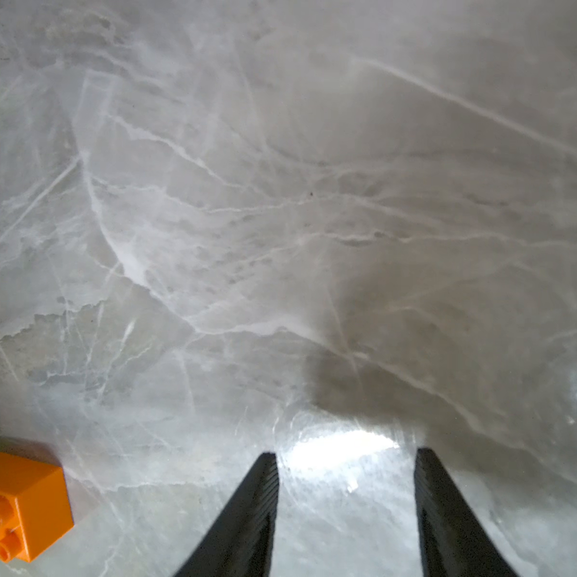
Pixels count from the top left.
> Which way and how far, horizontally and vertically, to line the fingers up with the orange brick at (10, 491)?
14.7 centimeters to the left and 5.3 centimeters down
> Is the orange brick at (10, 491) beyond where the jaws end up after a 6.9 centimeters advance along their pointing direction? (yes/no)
no
